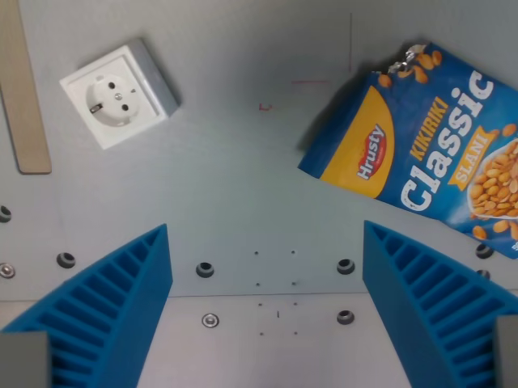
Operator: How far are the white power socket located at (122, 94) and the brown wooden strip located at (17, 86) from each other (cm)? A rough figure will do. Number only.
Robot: 10
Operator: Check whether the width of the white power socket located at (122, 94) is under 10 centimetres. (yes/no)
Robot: yes
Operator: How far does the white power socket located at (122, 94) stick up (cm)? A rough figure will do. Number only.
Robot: 5
